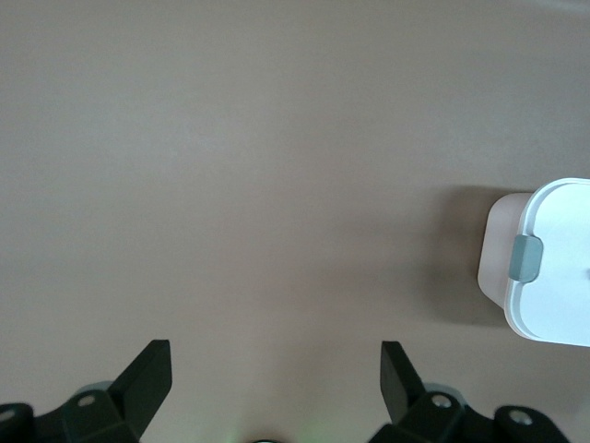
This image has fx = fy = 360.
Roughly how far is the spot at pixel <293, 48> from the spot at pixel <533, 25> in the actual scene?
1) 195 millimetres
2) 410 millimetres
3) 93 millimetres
2)
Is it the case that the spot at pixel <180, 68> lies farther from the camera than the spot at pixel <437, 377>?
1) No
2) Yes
1)
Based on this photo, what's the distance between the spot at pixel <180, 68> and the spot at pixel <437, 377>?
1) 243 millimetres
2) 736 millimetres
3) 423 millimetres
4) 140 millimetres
2)
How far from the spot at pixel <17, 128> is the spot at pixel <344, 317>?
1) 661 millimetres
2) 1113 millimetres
1)
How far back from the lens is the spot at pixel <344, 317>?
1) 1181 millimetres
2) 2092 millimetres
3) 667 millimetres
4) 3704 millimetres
3)
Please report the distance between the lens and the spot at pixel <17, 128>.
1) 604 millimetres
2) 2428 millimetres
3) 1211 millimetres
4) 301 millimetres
1)
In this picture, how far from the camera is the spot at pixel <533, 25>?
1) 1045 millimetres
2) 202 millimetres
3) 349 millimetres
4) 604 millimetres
4)
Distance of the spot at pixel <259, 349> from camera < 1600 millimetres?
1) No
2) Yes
2)
